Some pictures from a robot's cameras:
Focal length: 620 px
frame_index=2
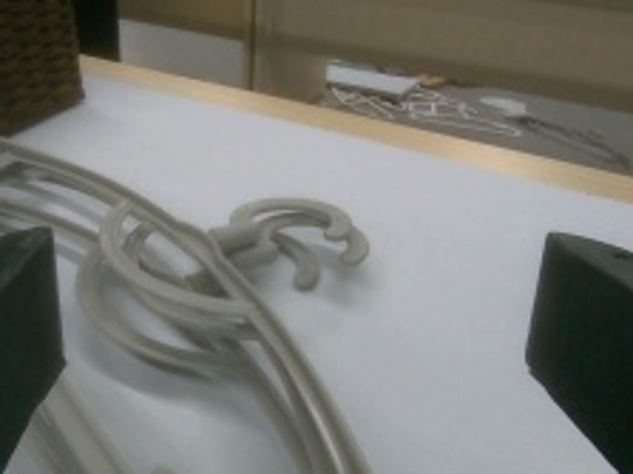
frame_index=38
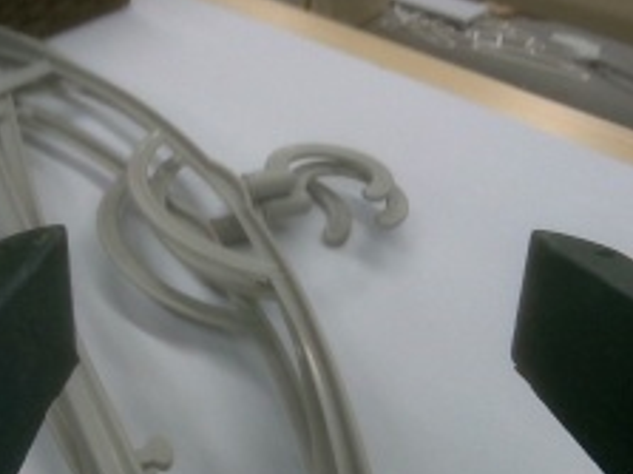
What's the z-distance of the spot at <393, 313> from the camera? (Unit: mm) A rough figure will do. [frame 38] 291 millimeters
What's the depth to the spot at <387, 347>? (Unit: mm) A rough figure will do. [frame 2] 302 millimeters
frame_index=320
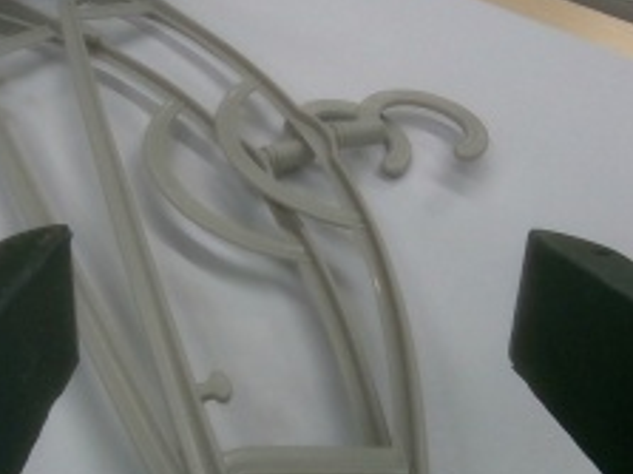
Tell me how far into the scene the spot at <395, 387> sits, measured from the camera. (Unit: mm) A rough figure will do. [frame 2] 281 millimeters
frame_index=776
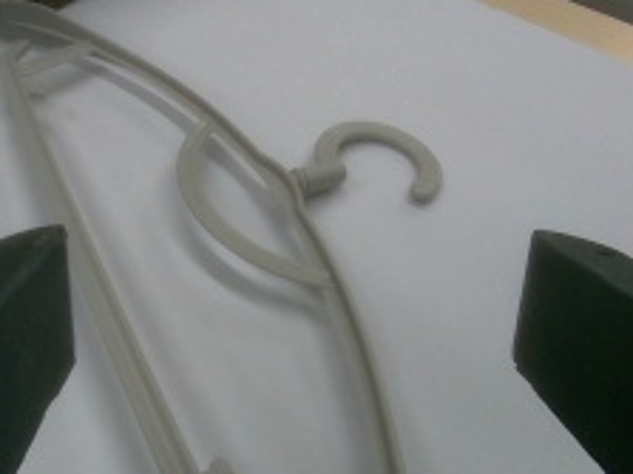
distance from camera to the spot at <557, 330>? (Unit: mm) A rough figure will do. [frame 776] 96 millimeters
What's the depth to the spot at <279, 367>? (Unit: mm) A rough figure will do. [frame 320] 227 millimeters
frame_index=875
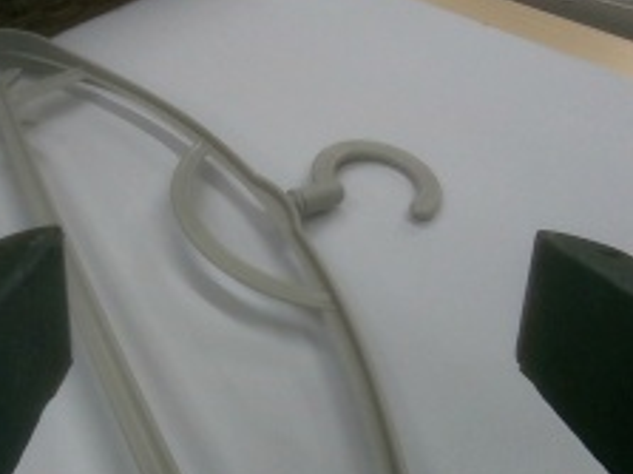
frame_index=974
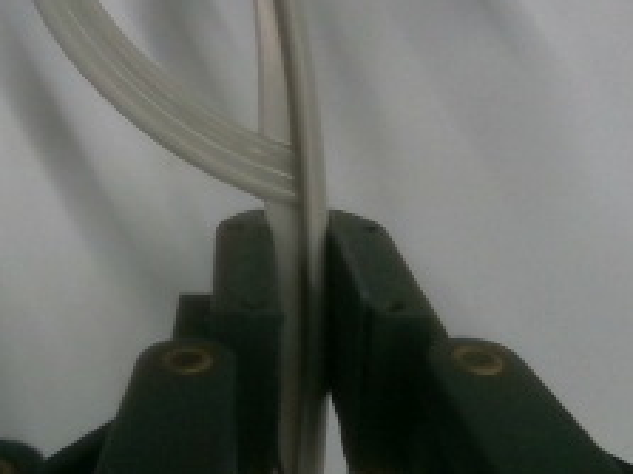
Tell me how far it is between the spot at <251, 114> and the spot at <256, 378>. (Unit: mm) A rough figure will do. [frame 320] 154 millimeters
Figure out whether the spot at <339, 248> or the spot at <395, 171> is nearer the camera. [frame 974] The spot at <339, 248>
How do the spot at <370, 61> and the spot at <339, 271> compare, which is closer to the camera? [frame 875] The spot at <339, 271>
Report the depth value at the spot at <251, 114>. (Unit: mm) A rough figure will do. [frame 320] 323 millimeters
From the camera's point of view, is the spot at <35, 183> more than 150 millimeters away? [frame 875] Yes
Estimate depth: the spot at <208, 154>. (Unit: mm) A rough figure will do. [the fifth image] 311 millimeters
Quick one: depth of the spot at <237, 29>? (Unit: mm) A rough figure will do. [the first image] 1797 millimeters
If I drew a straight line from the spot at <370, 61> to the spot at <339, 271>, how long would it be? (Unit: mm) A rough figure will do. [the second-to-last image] 179 millimeters
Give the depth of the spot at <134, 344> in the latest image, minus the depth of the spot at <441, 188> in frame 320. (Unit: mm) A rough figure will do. -170 millimeters
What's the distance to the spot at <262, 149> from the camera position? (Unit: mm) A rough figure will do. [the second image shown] 373 millimeters
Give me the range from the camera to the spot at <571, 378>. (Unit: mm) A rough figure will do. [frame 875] 95 millimeters
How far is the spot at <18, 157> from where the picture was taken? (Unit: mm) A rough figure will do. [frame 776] 300 millimeters
